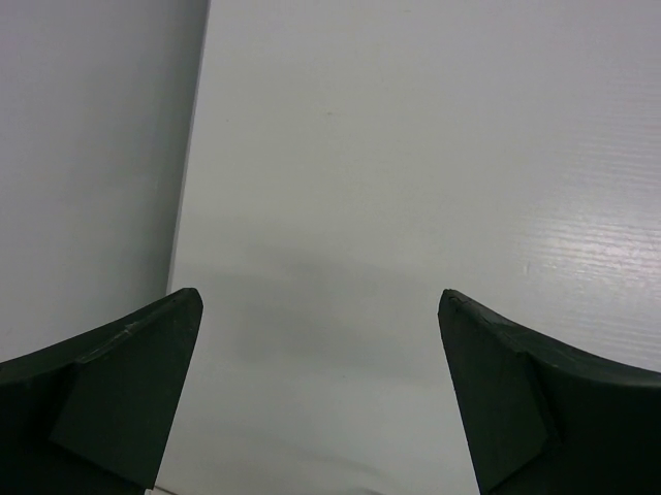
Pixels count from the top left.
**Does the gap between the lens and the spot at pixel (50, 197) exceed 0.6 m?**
No

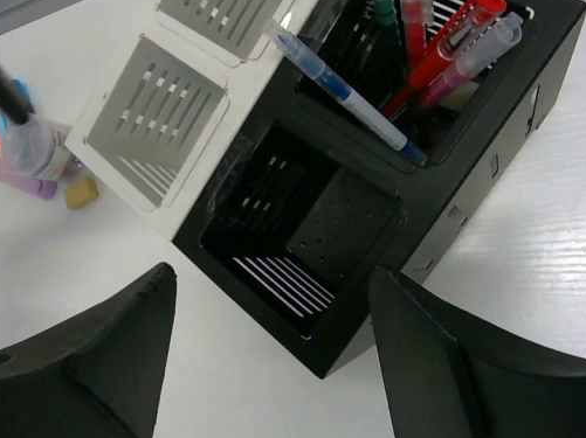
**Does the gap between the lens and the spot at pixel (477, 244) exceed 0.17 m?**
Yes

